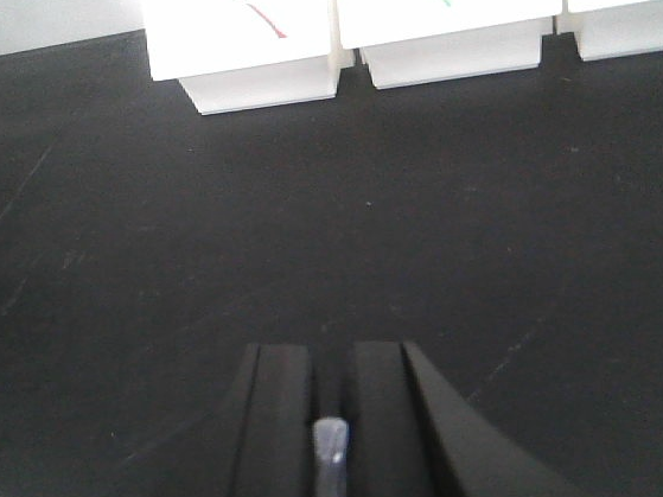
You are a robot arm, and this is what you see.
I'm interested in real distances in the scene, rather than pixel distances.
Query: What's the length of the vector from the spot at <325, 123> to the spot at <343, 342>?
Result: 21.0 centimetres
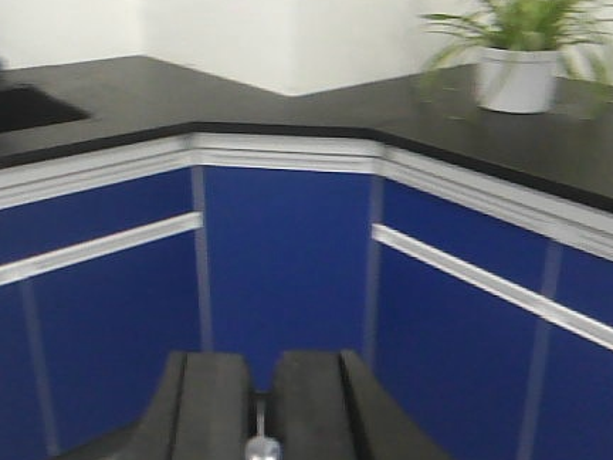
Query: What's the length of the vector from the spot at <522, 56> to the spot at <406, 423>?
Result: 137.8 centimetres
